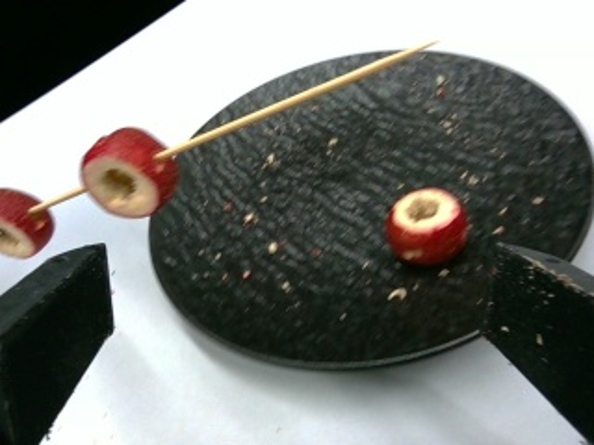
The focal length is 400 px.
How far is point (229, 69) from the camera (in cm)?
36.4
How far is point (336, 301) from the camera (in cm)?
16.5
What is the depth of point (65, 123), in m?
0.41
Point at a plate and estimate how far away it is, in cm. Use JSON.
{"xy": [297, 245], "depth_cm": 19.5}
